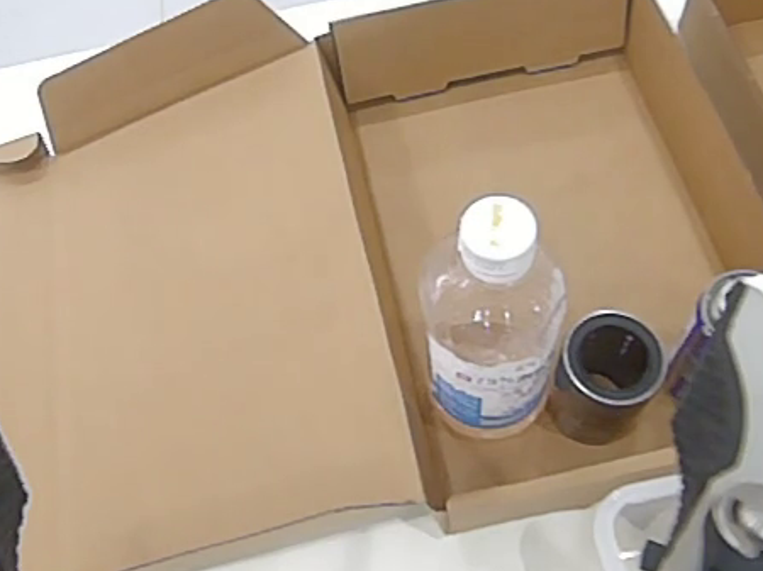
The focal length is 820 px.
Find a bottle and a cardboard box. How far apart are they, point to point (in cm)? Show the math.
Bottle: at (495, 292), depth ≈ 33.3 cm
Cardboard box: at (194, 287), depth ≈ 48.2 cm
Difference in the image plane ≈ 15.2 cm
Depth difference = 48.2 − 33.3 = 14.9 cm
Total distance = √(difference in the image plane² + depth difference²) = √(15.2² + 14.9²) = 21.3 cm
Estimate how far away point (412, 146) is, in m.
0.558
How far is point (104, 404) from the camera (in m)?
0.473
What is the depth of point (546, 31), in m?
0.550
